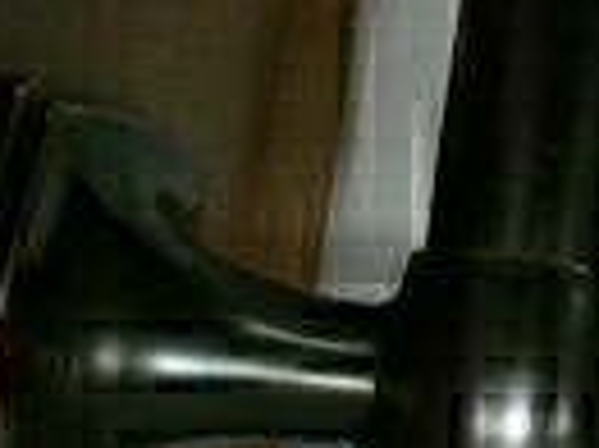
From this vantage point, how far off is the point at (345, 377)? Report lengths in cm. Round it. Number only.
13
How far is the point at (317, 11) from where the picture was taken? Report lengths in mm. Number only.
220
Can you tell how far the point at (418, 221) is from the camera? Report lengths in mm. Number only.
225
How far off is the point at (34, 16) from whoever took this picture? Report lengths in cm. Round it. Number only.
13
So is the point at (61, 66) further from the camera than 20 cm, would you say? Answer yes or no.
no
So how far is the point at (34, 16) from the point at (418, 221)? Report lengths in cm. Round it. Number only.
10
